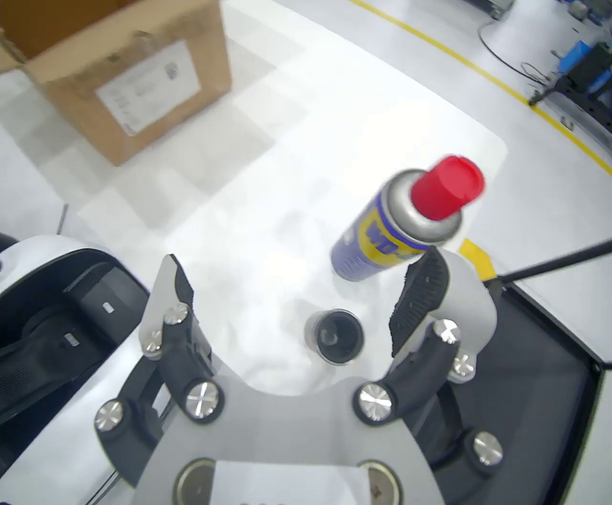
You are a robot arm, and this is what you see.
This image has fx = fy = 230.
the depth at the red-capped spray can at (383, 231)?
About 17.1 cm from the camera.
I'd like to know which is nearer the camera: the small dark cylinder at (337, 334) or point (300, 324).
That would be the small dark cylinder at (337, 334).
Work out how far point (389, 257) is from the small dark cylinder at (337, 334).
10.2 cm or so.
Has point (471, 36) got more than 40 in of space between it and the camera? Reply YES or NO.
YES
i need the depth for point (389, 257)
It's roughly 19.3 cm from the lens.
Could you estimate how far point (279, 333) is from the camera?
Looks like 28.0 cm.
